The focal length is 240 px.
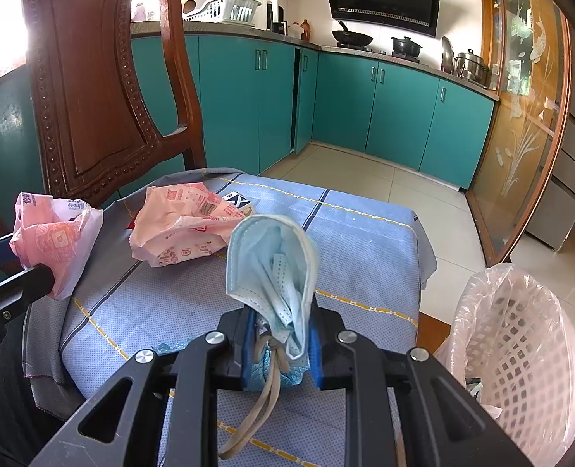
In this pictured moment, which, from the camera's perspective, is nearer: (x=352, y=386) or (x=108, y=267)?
(x=352, y=386)

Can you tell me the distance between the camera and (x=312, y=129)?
5.553 feet

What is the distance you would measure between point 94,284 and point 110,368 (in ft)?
0.398

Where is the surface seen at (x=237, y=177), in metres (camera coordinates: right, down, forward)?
(-0.092, -0.103, 0.425)

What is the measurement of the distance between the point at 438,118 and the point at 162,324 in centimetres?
174.6

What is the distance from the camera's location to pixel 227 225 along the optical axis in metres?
0.258

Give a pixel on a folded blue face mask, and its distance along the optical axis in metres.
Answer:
[273, 267], 0.110 metres

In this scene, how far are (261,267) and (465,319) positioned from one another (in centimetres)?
17.4

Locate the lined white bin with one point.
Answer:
[518, 329]

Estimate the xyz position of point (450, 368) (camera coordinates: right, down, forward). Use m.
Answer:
(0.117, 0.096, 0.120)

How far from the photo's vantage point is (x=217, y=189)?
39.3cm

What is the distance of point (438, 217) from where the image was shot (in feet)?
3.810

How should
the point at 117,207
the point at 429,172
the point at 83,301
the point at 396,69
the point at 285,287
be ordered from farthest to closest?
1. the point at 429,172
2. the point at 396,69
3. the point at 117,207
4. the point at 83,301
5. the point at 285,287

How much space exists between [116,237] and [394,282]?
37.9 centimetres

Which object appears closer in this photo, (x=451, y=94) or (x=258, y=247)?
(x=258, y=247)

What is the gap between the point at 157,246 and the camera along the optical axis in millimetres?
208

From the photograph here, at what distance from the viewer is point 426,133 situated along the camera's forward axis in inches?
52.11

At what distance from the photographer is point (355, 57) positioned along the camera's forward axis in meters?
1.233

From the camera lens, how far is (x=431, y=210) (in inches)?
47.39

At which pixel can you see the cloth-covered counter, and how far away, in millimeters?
[362,252], 280 millimeters
